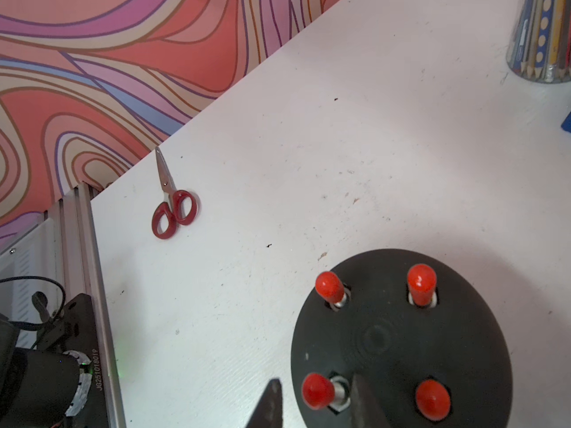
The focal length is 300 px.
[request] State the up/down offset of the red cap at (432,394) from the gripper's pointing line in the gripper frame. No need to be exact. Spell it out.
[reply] Down by eight millimetres
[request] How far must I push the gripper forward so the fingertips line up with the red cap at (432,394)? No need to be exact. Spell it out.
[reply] Five millimetres
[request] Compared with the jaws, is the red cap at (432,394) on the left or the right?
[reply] Right
